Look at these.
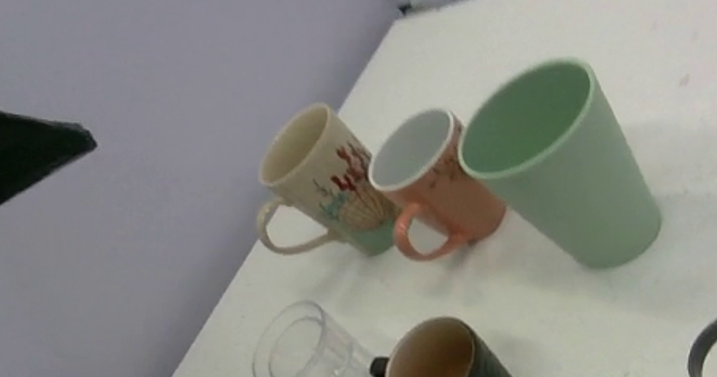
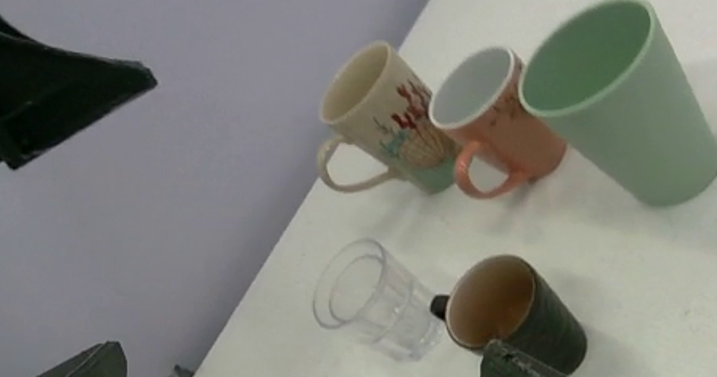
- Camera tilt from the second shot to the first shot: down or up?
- up
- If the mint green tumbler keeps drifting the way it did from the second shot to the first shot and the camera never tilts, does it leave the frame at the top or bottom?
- bottom
